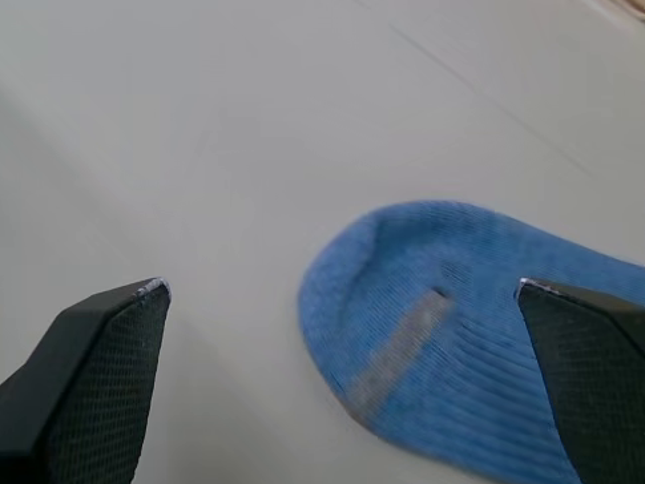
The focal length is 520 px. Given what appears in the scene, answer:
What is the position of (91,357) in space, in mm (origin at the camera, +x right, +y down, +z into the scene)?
(-29, 15, 65)

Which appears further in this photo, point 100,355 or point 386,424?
point 386,424

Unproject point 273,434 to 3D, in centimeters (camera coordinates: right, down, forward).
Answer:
(-1.1, 4.4, 11.7)

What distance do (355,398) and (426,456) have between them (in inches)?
0.83

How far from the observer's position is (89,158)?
0.157 meters

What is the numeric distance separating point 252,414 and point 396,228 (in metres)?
0.070

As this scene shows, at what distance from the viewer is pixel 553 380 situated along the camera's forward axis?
9.0 centimetres

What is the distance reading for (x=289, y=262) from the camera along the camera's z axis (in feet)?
0.486

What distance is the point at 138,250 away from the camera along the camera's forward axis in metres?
0.140

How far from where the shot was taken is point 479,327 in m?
0.146

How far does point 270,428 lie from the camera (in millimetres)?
118

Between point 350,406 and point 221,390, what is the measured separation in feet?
0.103

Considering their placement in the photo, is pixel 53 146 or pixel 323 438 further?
pixel 53 146

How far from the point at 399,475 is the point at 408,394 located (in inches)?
0.76

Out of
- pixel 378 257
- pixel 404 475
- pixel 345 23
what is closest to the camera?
pixel 404 475

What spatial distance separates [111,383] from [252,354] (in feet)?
0.196

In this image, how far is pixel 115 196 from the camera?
0.493 ft

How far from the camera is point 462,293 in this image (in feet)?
0.502

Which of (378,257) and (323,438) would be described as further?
(378,257)

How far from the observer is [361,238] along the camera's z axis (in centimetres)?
15.3

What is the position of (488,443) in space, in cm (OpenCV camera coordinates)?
(4.0, 4.9, 12.6)

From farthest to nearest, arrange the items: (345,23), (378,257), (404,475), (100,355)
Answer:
(345,23) > (378,257) > (404,475) > (100,355)

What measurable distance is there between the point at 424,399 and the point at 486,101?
14.5cm
